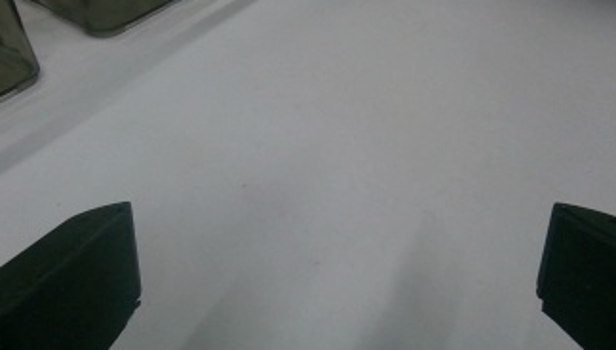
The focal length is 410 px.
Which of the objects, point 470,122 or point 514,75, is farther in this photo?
point 514,75

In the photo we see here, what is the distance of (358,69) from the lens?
211mm

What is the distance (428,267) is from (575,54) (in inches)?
7.79

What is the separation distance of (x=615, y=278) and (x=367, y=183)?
97 mm

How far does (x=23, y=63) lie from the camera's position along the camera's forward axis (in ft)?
0.530

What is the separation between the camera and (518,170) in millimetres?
182

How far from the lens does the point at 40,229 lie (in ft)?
0.424

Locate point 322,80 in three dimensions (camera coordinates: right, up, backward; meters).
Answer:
(0.007, 0.045, -0.201)

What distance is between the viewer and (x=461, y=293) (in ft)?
0.454

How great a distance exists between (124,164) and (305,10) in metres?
0.144

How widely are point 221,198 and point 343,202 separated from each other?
45 mm

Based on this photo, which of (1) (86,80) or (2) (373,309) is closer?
(2) (373,309)

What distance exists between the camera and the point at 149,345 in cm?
11.2

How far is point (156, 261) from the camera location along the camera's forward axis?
0.129 metres

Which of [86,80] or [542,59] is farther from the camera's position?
[542,59]

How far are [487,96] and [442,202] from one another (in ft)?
0.269

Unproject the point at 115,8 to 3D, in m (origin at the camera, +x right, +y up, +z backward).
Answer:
(-0.089, 0.077, -0.190)

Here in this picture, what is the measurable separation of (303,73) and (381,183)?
0.236 feet

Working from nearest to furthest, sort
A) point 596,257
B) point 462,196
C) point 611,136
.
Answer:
1. point 596,257
2. point 462,196
3. point 611,136

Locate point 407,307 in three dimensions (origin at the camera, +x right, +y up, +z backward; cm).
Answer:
(3.2, -4.3, -13.2)

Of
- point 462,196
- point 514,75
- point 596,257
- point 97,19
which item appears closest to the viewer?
point 596,257

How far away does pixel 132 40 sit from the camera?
19.7cm

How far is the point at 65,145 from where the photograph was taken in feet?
0.498
